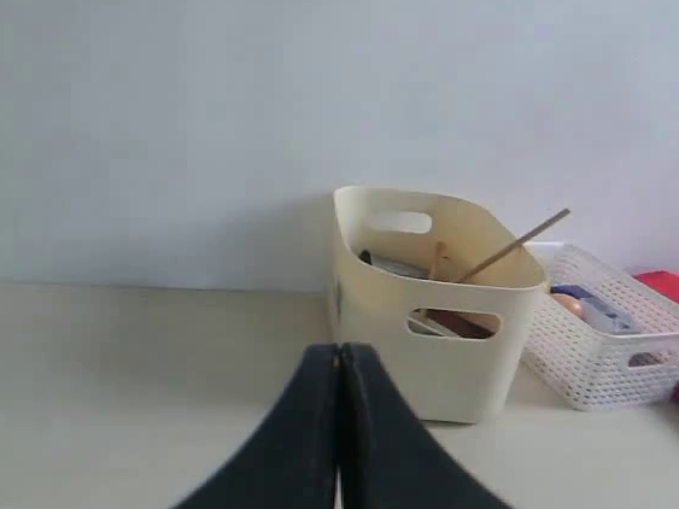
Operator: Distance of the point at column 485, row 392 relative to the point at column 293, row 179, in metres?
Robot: 0.307 metres
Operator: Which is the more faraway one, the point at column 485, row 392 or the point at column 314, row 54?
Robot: The point at column 314, row 54
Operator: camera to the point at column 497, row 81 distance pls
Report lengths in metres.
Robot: 0.660 metres
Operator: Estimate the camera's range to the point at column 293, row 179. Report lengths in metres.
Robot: 0.665 metres
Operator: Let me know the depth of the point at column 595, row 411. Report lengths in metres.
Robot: 0.588 metres
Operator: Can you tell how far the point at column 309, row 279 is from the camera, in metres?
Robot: 0.725 metres
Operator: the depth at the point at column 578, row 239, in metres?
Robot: 0.775 metres
